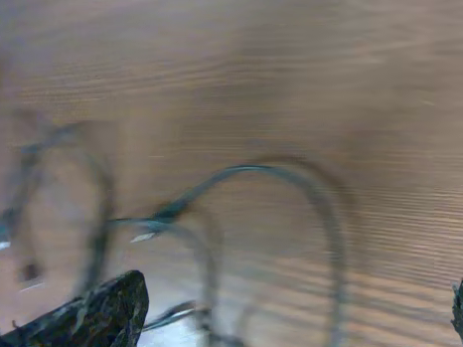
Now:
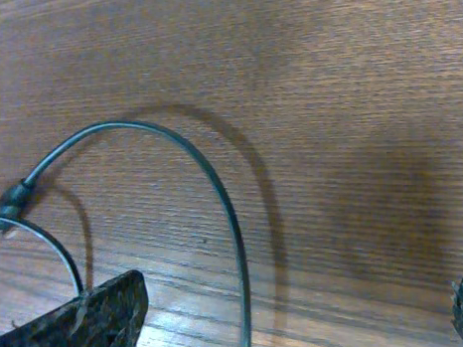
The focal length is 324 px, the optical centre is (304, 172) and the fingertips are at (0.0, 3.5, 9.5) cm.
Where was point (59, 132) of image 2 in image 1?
[203, 170]
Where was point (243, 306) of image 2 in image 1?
[333, 301]
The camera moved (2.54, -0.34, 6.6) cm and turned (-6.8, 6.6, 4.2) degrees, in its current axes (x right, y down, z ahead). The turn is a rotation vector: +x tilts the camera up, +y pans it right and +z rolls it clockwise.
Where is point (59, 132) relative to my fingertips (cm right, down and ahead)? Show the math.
Same point in image 1: (203, 170)
Lens distortion: small
Without the rotation = (203, 170) rotated by (6.8, -6.6, -4.2) degrees = (158, 140)
Parallax in x = 158 − 59 = 99 px
Pixels from centre = 158 − 304 = -146 px
Depth = (focal length × move right − pixels from centre × move ahead) / parallax = (324 × 2.54 − (-146) × 6.6) / 99 = (822.96 − (-963.6)) / 99 = 1786.56 / 99 = 18.0 cm
Right of the camera ≈ -13.8 cm
Down from the camera ≈ -2.3 cm
Offset = (right, down, depth) − fingertips = (-13.8, -2.3, 18.0) − (0.0, 3.5, 9.5) = (-13.8, -5.8, 8.5) cm
Between the fingers? no
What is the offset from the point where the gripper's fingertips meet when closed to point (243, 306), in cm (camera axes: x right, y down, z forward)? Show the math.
Same point in image 1: (333, 301)
Lens distortion: small
Without the rotation = (333, 301) rotated by (6.8, -6.6, -4.2) degrees = (303, 257)
Parallax in x = 303 − 243 = 60 px
Pixels from centre = 303 − 304 = -1 px
Depth = (focal length × move right − pixels from centre × move ahead) / parallax = (324 × 2.54 − (-1) × 6.6) / 60 = (822.96 − (-6.6)) / 60 = 829.56 / 60 = 13.8 cm
Right of the camera = (x − centre x) × depth / focal length = (243 − 304) × 13.8 / 324 = -2.6 cm
Down from the camera = (y − centre y) × depth / focal length = (306 − 172) × 13.8 / 324 = 5.7 cm
Offset = (right, down, depth) − fingertips = (-2.6, 5.7, 13.8) − (0.0, 3.5, 9.5) = (-2.6, 2.2, 4.3) cm
Between the fingers? no
